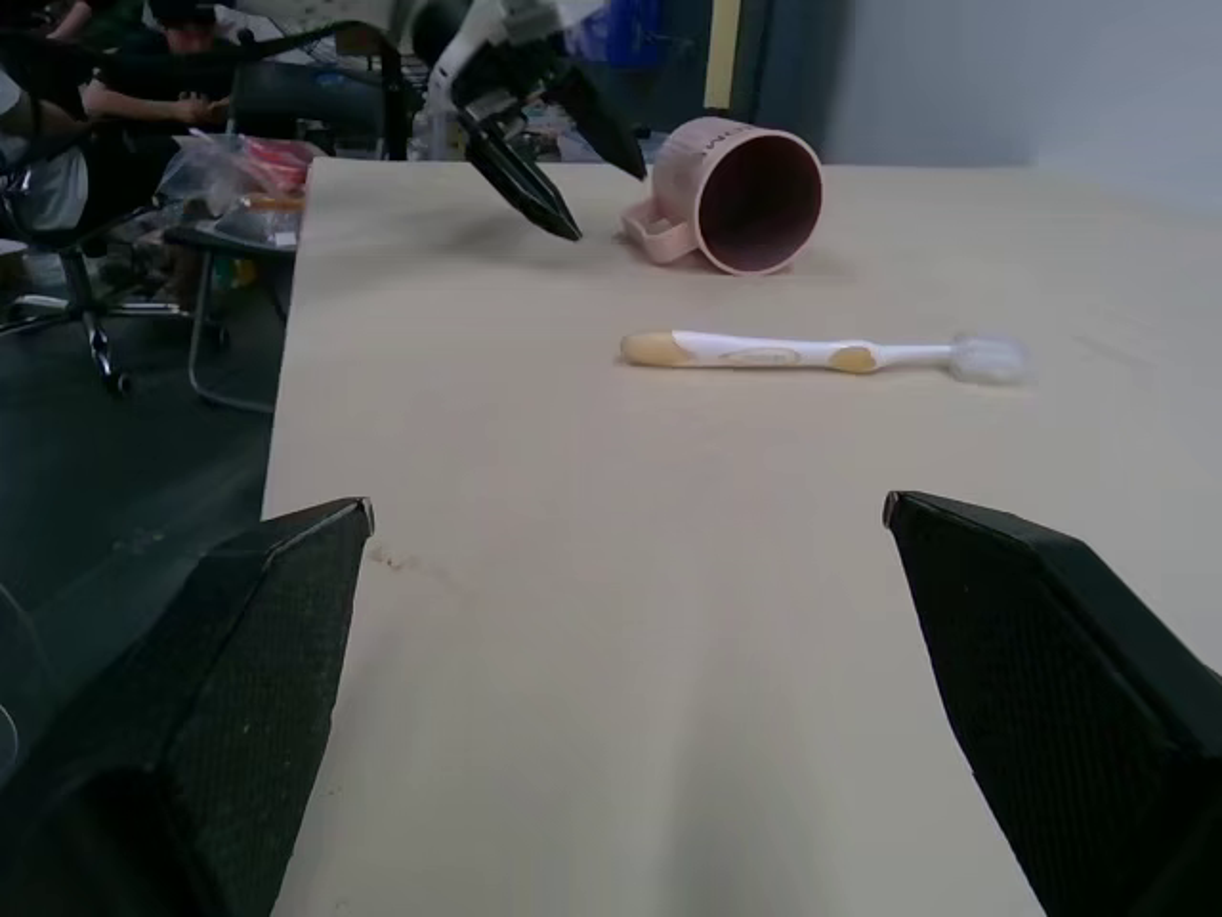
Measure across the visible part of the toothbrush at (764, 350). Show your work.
True size ≈ 18.0 cm
Endpoints: (621, 343), (1025, 363)
Size in pixels = √((1025 − 621)² + (363 − 343)²) = 404 px
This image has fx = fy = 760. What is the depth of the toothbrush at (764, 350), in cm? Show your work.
Distance = focal length × true size / size in pixels = 760 × 18.0 / 404 = 33.9 cm
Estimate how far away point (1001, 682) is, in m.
0.076
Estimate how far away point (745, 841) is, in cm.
14.7
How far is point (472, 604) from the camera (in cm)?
20.2
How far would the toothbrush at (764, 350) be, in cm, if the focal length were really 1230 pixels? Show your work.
Distance = focal length × true size / size in pixels = 1230 × 18.0 / 404 = 54.8 cm
